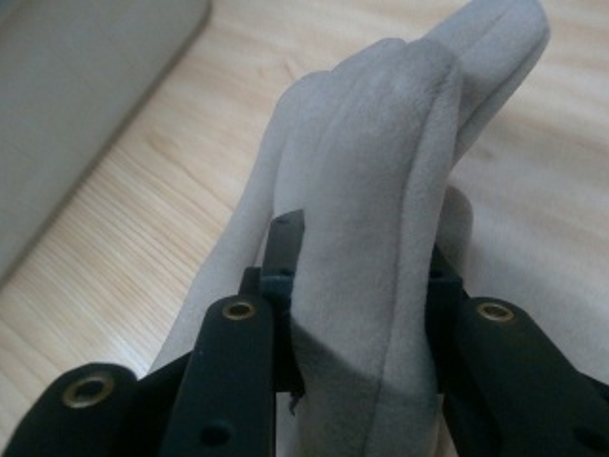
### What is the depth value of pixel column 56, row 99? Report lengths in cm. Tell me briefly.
The range from the camera to pixel column 56, row 99 is 16.6 centimetres.

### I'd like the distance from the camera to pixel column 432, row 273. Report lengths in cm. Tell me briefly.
Seen from the camera, pixel column 432, row 273 lies at a depth of 8.1 centimetres.

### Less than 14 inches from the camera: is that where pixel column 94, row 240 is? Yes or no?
yes

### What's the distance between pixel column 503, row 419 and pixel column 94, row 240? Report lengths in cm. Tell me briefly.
The real-world distance between pixel column 503, row 419 and pixel column 94, row 240 is approximately 17.9 centimetres.

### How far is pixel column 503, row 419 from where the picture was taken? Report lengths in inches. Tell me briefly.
From the lens, pixel column 503, row 419 is about 2.0 inches away.

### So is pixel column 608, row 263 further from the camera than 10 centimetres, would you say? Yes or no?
yes

